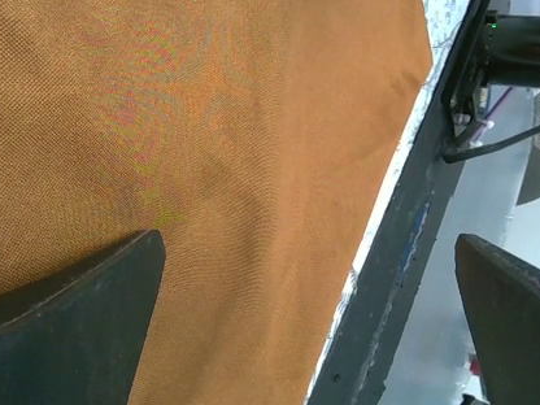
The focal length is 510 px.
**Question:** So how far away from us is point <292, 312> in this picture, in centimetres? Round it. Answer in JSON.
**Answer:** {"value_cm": 22}

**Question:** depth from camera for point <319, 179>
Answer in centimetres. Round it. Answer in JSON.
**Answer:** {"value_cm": 23}

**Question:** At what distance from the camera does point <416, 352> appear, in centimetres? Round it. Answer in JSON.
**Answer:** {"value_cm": 46}

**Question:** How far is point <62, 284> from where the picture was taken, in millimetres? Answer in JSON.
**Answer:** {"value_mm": 103}

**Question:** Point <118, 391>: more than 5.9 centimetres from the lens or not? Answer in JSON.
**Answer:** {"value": true}

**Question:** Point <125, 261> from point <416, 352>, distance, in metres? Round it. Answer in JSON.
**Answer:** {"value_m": 0.39}

